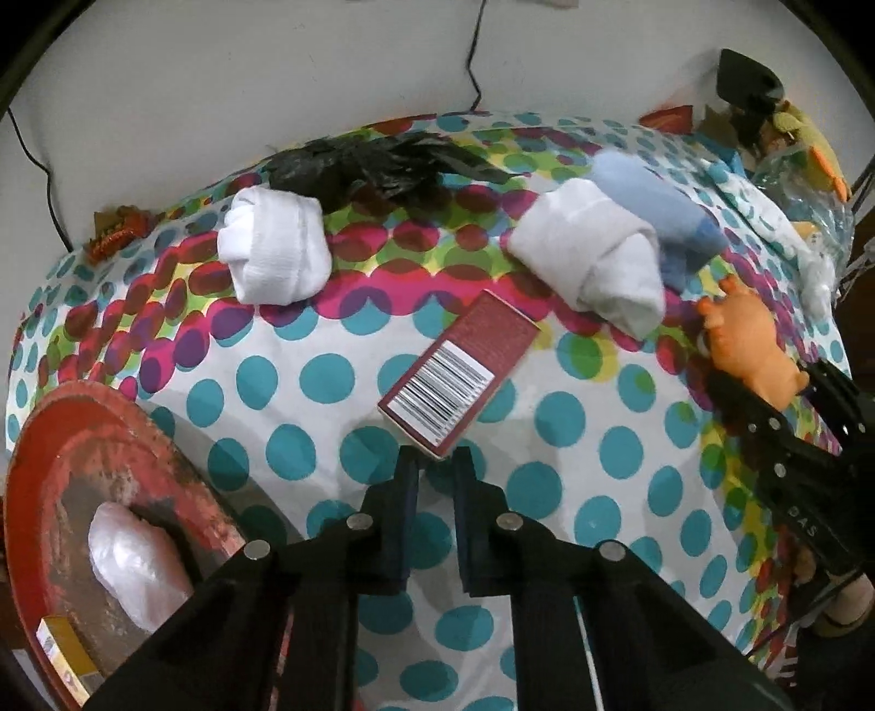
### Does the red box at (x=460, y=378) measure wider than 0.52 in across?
yes

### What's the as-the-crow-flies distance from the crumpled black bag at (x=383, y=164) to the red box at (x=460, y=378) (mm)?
107 mm

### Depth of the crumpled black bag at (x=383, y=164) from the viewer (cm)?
13.6 cm

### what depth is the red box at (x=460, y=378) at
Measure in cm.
11.3 cm

